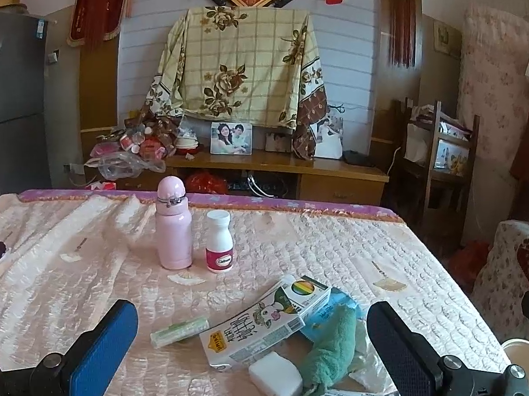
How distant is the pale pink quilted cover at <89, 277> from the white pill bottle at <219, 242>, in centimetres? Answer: About 26.0 centimetres, straight-line.
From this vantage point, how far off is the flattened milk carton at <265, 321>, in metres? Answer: Depth: 0.296 metres.
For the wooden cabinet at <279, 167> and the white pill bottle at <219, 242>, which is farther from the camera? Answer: The wooden cabinet is more distant.
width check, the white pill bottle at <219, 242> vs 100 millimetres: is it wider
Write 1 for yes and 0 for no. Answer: 0
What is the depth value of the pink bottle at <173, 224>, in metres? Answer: It's about 0.450 metres away.
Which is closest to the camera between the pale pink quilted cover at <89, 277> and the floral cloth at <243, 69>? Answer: The pale pink quilted cover, by the look of it.
